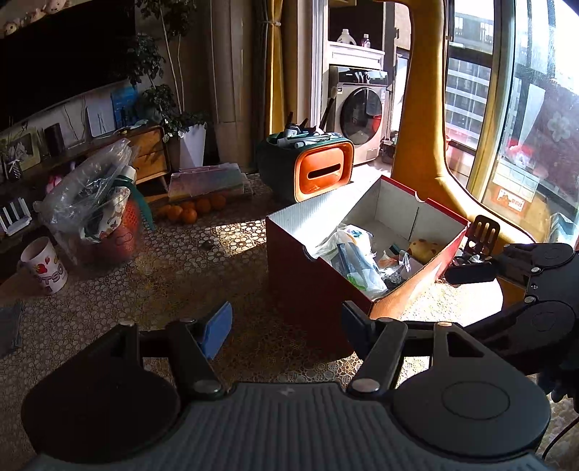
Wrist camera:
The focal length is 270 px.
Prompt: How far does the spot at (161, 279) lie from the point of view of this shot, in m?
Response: 0.441

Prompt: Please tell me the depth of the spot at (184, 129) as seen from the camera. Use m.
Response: 1.522

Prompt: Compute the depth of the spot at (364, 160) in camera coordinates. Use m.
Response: 2.178

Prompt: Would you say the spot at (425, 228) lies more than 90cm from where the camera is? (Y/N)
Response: N

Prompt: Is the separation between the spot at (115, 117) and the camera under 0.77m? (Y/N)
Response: N

